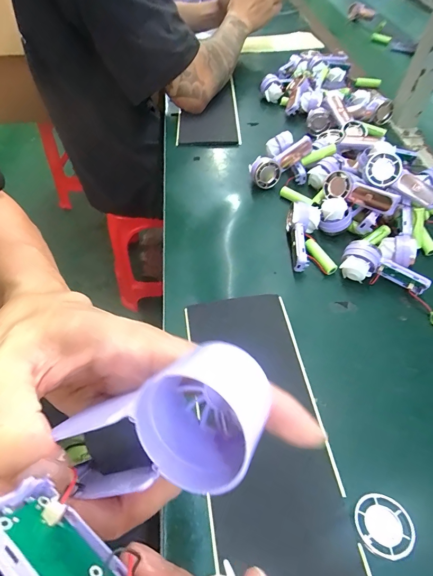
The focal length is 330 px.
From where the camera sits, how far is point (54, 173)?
4.600ft

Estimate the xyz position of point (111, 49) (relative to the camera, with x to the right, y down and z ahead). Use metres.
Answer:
(-0.173, -0.396, 0.540)

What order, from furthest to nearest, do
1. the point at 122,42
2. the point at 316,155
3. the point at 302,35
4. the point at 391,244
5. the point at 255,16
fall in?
the point at 302,35
the point at 255,16
the point at 122,42
the point at 316,155
the point at 391,244

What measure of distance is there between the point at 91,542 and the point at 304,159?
494mm

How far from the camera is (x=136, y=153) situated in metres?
0.771

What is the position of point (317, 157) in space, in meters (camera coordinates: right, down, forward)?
(0.147, -0.190, 0.474)

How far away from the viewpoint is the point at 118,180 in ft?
2.607

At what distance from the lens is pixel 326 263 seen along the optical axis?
0.382 m

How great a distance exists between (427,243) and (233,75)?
58.9 centimetres

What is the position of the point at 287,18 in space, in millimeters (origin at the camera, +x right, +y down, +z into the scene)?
(216, -821, 989)

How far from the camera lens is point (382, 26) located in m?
0.910

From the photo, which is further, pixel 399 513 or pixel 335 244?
pixel 335 244

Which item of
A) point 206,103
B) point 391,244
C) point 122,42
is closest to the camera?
point 391,244

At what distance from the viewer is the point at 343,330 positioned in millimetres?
350

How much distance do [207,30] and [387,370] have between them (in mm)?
955

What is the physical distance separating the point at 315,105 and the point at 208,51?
0.219m

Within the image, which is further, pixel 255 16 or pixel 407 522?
pixel 255 16

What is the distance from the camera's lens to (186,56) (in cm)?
54.8

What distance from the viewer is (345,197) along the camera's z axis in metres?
0.409

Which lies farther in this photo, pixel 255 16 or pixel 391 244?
pixel 255 16

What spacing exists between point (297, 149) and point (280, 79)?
25.6 centimetres

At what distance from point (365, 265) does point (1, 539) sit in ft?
1.207

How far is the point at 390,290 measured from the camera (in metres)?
0.375
